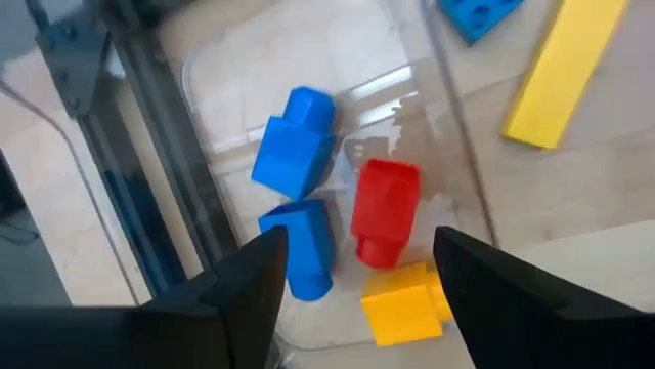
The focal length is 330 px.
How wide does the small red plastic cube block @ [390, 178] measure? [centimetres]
3.1 centimetres

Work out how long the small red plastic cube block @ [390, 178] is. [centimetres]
5.9 centimetres

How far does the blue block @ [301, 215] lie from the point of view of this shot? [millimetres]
187 millimetres

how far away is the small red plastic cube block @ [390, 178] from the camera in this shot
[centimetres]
16.7 centimetres

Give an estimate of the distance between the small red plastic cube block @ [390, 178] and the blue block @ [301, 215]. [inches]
2.1 inches

